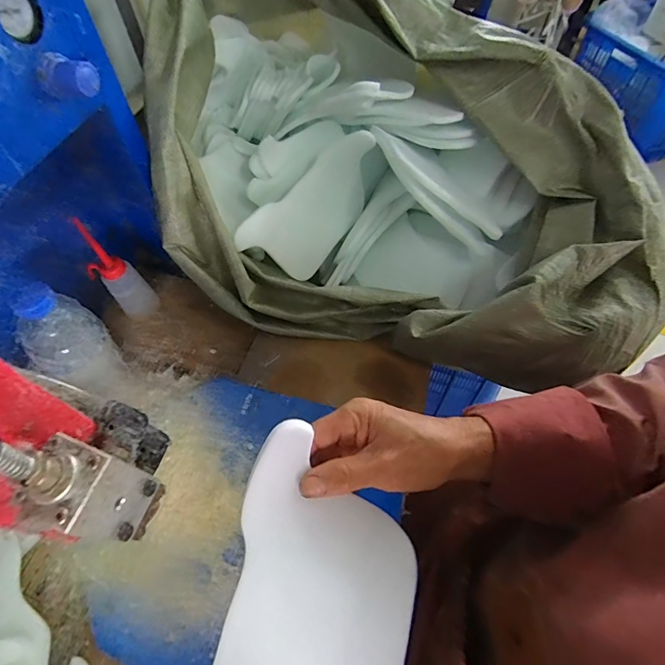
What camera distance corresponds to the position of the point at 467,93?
56.0 centimetres

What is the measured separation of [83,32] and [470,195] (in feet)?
1.656

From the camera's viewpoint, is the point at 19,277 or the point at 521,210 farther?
the point at 521,210

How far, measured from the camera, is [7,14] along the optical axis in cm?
28.6

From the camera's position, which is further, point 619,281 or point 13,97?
point 619,281

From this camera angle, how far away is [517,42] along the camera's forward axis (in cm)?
51.8

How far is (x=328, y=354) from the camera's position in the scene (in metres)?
0.561

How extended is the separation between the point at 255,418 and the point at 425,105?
49.2 centimetres

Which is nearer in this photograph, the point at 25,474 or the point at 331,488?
the point at 25,474

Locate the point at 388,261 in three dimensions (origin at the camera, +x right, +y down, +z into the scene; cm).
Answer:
(7.9, -10.8, 61.9)

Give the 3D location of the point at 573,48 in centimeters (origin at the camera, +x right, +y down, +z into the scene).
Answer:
(124.7, -148.7, 218.4)

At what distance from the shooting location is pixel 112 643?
41.0 cm

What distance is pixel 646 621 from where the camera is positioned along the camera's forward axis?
27.4cm

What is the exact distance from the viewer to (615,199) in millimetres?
500

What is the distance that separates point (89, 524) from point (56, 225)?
0.441 meters

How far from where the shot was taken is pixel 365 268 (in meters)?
0.632

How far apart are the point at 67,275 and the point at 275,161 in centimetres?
33.1

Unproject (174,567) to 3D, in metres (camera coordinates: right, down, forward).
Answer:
(-0.168, 0.244, 0.442)

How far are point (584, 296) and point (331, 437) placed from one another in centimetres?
35.2

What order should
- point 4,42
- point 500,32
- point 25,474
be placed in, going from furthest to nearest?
point 500,32 > point 4,42 > point 25,474

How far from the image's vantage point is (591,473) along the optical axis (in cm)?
33.4

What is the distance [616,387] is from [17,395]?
1.407 ft

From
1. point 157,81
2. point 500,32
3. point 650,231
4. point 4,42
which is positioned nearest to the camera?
point 4,42
